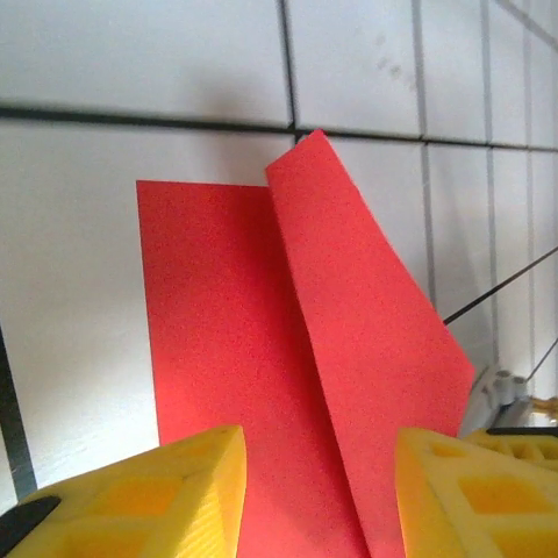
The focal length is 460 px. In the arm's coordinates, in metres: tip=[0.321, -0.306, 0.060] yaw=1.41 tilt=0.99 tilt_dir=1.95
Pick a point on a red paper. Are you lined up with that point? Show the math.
Red paper: at (392, 366)
Spot straight below the gripper: (172, 406)
Gap right in the image ≈ 0.060 m
Gap up in the image ≈ 0.007 m
Image right, in the arm's axes = (cos(yaw), sin(yaw)) = (cos(1.41), sin(1.41)) = (0.160, 0.987)
Image up, in the arm's axes = (-sin(yaw), cos(yaw)) = (-0.987, 0.160)
Move = gap right × image right + gap up × image up = 0.060 × (0.160, 0.987) + 0.007 × (-0.987, 0.160) = (0.003, 0.060) m
Target = tip + move = (0.321, -0.306) + (0.003, 0.060) = (0.324, -0.246) m
Length of the move = √(0.003² + 0.060²) = 0.060 m
Lined up (within 0.02 m)? 0.060 ≥ 0.02, so no
